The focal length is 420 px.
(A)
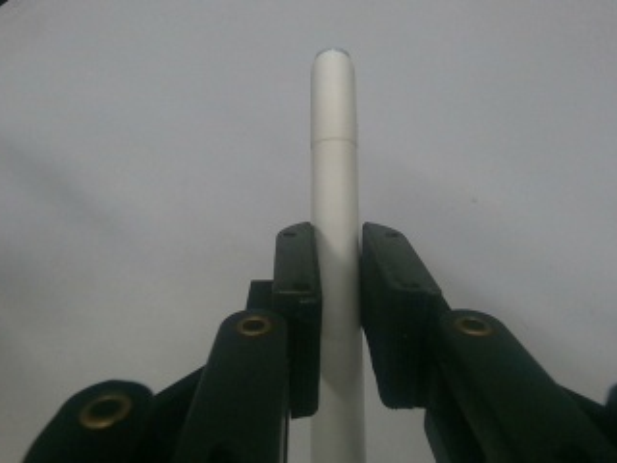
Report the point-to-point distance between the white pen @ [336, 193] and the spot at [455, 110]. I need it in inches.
Approx. 6.5 inches

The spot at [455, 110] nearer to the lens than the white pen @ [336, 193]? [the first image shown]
No

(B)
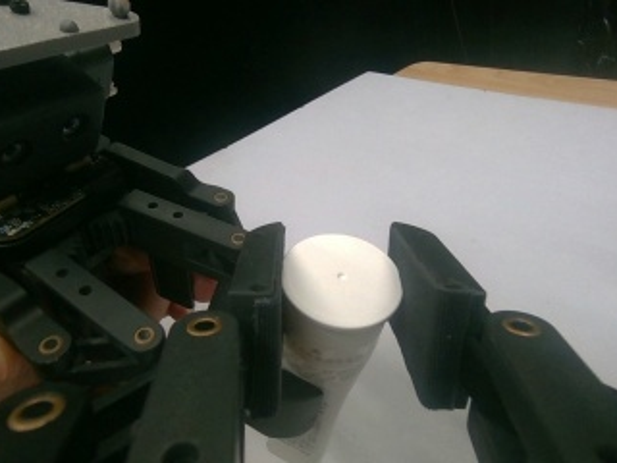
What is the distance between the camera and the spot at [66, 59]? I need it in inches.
Approx. 4.7 inches

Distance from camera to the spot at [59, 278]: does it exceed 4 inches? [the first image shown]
Yes

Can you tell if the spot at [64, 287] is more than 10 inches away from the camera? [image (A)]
No

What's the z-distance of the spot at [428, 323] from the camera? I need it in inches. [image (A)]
Approx. 2.9 inches

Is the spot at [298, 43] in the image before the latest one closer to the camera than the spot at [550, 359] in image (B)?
No

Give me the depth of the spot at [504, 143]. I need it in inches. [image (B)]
Approx. 15.0 inches

